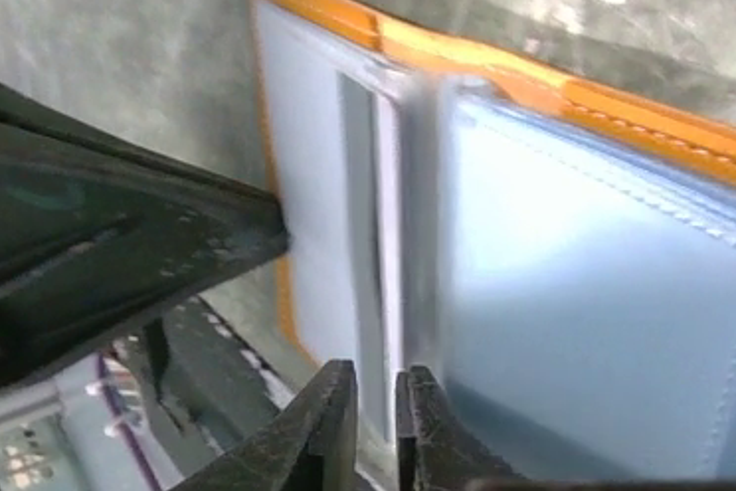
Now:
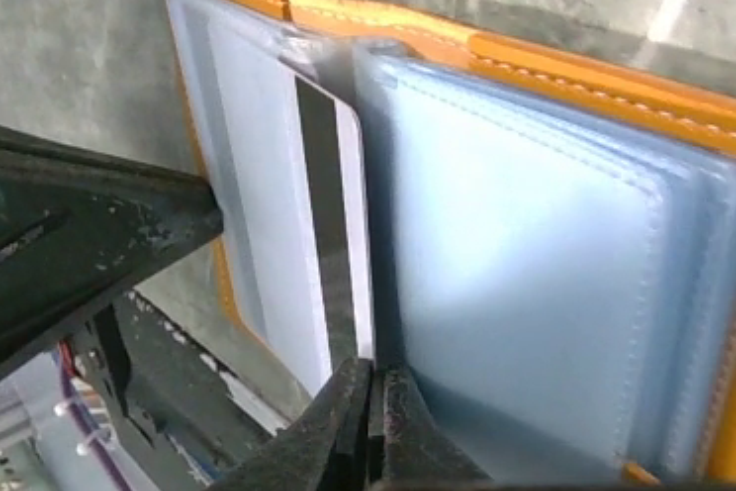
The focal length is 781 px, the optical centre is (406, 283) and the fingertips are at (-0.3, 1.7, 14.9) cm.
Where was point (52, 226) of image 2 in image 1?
[125, 229]
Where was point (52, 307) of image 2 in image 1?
[113, 307]
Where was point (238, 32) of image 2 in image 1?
[325, 57]
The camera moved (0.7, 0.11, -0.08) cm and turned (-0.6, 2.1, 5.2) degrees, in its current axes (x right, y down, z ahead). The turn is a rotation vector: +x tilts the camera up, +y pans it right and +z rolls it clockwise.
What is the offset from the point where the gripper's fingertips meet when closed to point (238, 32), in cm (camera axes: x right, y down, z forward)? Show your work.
Match in image 1: (325, 57)
Lens distortion: small
With the camera's turn undone = (325, 57) rotated by (0.6, -2.1, -5.2) degrees = (275, 57)
Parallax in x = 275 − 238 = 37 px
Pixels from centre = 275 − 406 = -131 px
Depth = (focal length × move right − pixels from centre × move ahead) / parallax = (781 × 0.7 − (-131) × (-0.08)) / 37 = (546.7 − 10.48) / 37 = 536.22 / 37 = 14.5 cm
Right of the camera = (x − centre x) × depth / focal length = (238 − 406) × 14.5 / 781 = -3.1 cm
Down from the camera = (y − centre y) × depth / focal length = (32 − 283) × 14.5 / 781 = -4.7 cm
From the fingertips = (right, down, depth) − fingertips = (-3.1, -4.7, 14.5) − (-0.3, 1.7, 14.9) = (-2.8, -6.4, -0.4) cm
Between the fingers? no
